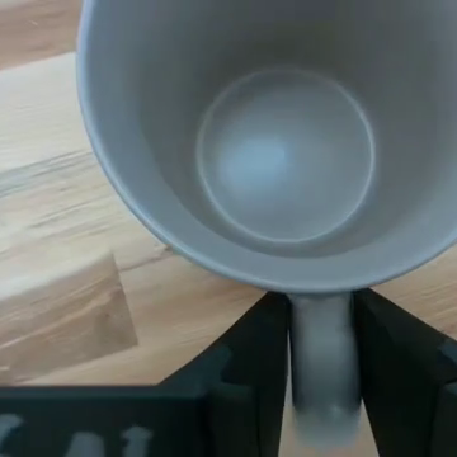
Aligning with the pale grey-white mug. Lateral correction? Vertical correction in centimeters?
Left 0.0 cm, then up 4.1 cm.
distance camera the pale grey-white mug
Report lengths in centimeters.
14.6 cm.
